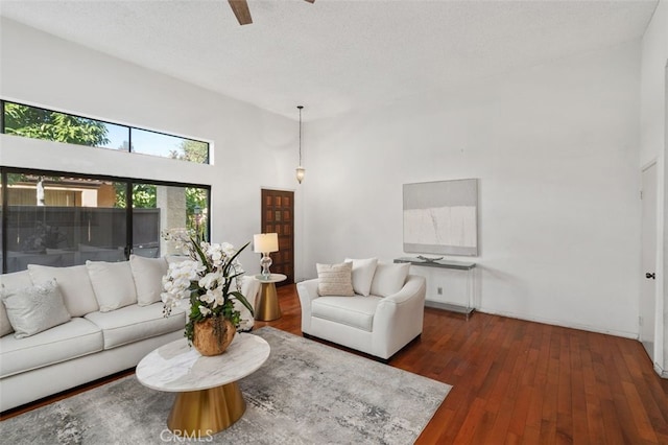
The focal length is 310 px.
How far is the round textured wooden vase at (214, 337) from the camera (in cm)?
210.2
